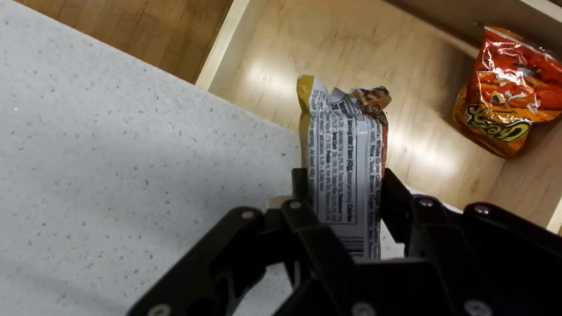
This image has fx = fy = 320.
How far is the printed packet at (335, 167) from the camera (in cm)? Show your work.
Physical size ~ 3.8 cm
Edge pixels: (303, 165), (383, 171)
Size in the image = sqrt((383 - 303)**2 + (171 - 165)**2) = 80 px
Distance = focal length * physical size / size in the image = 320 * 3.8 / 80 = 15.2 cm
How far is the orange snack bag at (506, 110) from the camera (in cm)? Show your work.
Physical size ~ 12.0 cm
Edge pixels: (490, 151), (533, 45)
Size in the image = sqrt((533 - 490)**2 + (151 - 45)**2) = 114 px
Distance = focal length * physical size / size in the image = 320 * 12.0 / 114 = 33.7 cm
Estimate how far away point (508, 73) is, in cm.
33.5
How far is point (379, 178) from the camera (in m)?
0.15
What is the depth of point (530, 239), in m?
0.10
